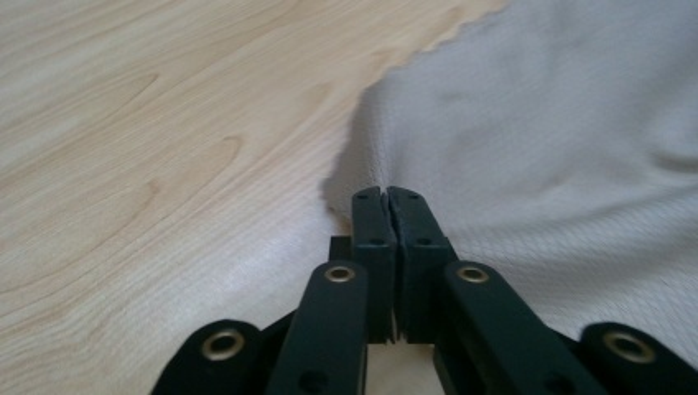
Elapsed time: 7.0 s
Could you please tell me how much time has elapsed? The elapsed time is 7.0 seconds.
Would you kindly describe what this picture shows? A black robotic gripper is positioned at the edge of a light grey fabric lying on a pale wood-grain surface.
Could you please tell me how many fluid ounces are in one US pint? 16 fluid ounces
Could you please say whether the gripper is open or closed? Closed, or nearly so
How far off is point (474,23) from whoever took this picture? roughly 18.6 cm
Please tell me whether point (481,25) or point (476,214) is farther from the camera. point (481,25)
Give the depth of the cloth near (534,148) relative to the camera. roughly 14.9 cm
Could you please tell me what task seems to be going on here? Handling or grasping a cloth
